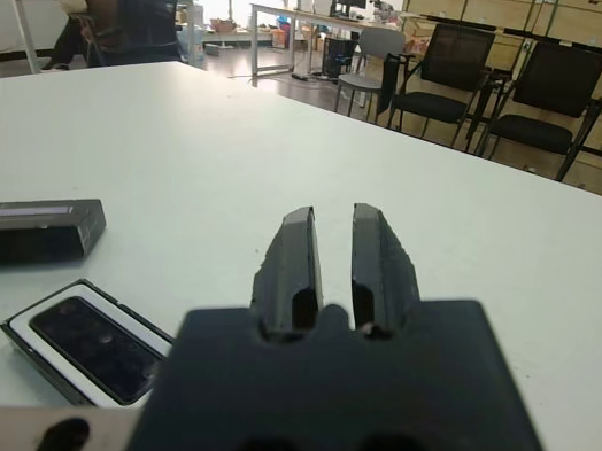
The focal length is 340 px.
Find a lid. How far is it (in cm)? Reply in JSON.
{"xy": [25, 231], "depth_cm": 23.2}
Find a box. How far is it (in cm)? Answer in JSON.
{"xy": [77, 339], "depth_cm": 18.4}
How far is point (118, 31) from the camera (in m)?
1.89
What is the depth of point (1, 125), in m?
0.44
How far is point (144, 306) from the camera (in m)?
0.23
